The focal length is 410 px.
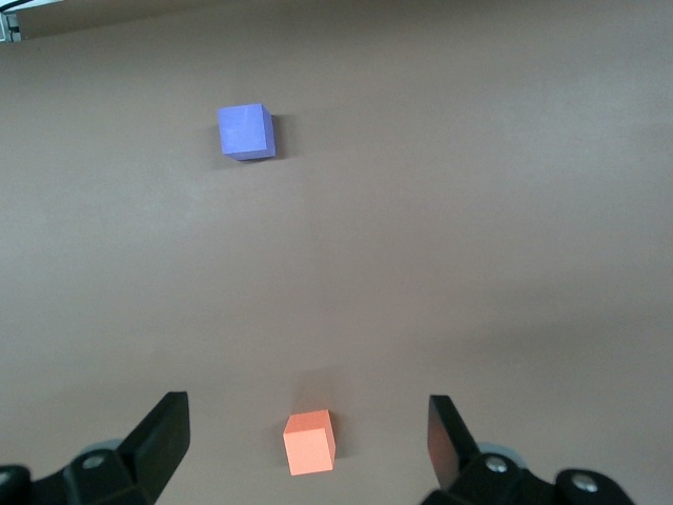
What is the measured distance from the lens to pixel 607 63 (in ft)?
1.833

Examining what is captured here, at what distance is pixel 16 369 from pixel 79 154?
35.6 centimetres

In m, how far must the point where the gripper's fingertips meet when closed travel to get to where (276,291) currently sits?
0.453

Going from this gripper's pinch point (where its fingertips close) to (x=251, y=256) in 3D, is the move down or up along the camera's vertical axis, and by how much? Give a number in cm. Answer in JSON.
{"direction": "up", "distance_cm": 5.7}

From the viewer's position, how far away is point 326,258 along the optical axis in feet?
1.972

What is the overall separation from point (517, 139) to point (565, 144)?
0.067m

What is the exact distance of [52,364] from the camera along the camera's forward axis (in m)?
0.635

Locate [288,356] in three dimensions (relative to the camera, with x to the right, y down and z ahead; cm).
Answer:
(-7.7, 15.5, 61.8)

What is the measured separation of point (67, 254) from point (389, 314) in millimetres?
497

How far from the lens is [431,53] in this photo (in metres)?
0.567

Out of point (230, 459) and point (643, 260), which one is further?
point (230, 459)

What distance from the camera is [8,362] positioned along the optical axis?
637mm

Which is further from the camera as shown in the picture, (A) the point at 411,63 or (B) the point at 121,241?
(B) the point at 121,241

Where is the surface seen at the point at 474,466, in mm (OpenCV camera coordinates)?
(35, 55, 104)

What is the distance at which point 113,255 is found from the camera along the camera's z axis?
2.013 ft

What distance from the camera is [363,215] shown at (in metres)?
0.593

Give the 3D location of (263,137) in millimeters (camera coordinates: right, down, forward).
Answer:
(-98, -152, 528)

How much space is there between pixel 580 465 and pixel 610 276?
293mm

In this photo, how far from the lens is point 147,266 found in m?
0.613

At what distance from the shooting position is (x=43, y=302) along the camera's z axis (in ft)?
2.051

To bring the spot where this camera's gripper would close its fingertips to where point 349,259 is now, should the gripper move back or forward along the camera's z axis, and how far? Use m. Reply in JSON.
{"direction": "forward", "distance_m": 0.436}

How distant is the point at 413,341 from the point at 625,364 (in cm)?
31.5

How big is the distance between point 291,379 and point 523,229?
0.408 m

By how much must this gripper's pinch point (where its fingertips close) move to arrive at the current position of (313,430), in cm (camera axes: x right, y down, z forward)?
(-2.5, 18.7, 40.3)

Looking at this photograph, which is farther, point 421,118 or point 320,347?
point 320,347
